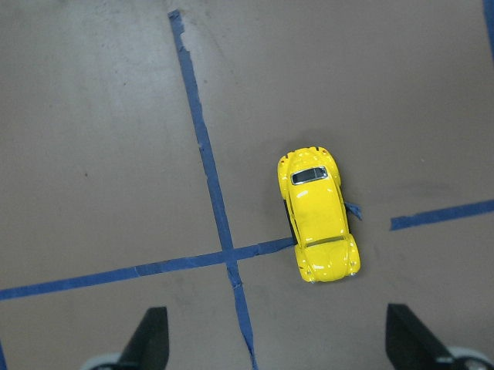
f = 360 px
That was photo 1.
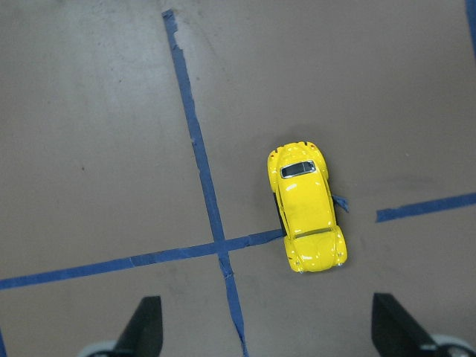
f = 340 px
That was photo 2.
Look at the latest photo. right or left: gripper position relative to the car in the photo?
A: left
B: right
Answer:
A: left
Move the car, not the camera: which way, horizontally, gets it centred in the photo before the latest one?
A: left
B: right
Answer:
A: left
